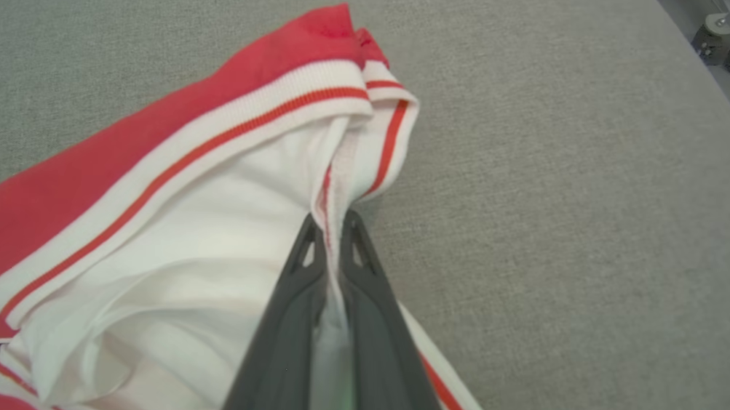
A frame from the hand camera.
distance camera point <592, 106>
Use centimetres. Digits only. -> 19.4
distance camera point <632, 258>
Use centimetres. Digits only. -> 16.9
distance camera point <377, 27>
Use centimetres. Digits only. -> 20.4
